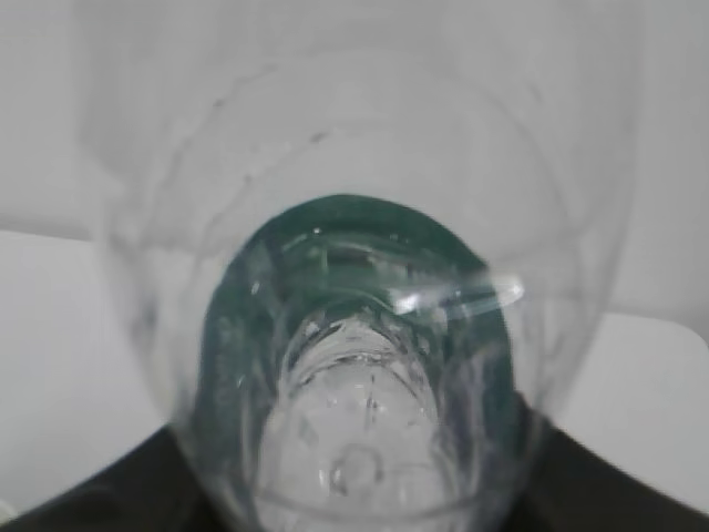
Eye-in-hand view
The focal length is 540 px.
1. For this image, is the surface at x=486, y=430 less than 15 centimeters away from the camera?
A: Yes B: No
A
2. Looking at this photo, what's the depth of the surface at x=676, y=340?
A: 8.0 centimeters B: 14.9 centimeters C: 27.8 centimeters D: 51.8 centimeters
D
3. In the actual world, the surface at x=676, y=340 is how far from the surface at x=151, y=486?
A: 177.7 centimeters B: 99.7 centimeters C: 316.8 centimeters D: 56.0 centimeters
D
